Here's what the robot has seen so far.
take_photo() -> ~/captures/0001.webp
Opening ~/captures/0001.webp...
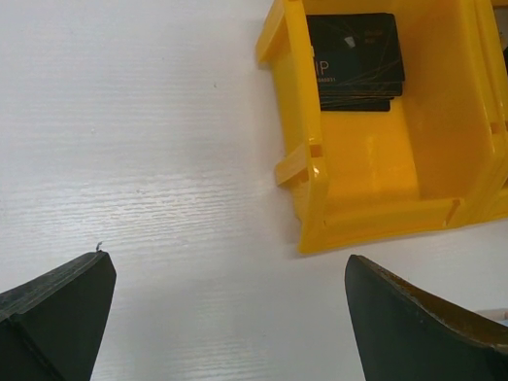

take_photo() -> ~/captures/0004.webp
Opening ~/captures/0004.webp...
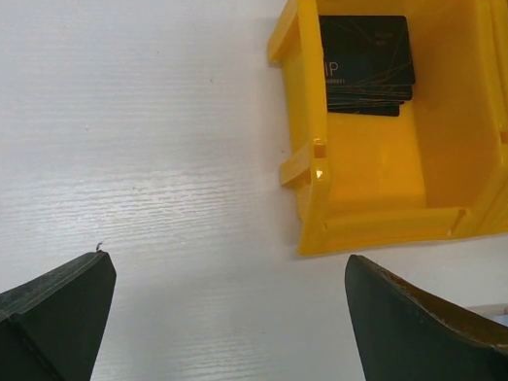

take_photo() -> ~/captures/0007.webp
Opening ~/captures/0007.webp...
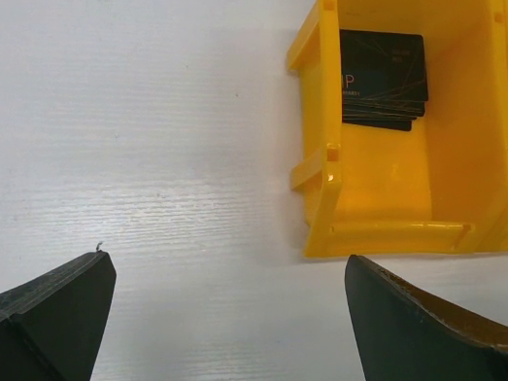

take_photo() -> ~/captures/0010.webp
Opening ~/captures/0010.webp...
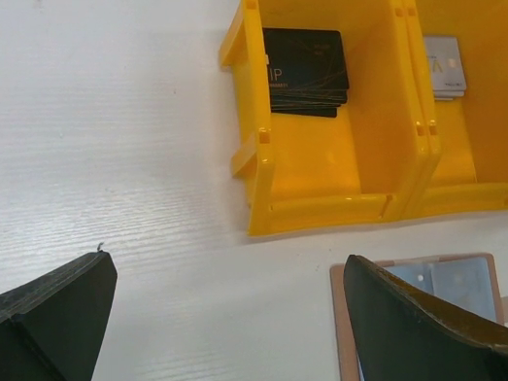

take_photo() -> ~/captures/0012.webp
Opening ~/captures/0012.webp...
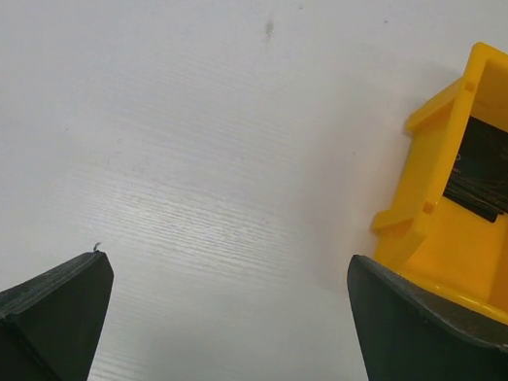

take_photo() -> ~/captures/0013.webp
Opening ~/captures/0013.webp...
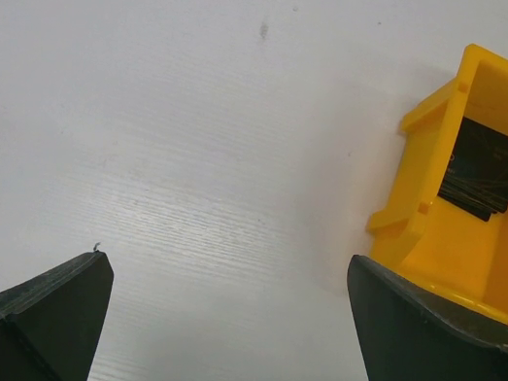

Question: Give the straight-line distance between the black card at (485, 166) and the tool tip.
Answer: roughly 0.281 meters

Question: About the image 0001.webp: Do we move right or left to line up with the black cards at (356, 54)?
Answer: right

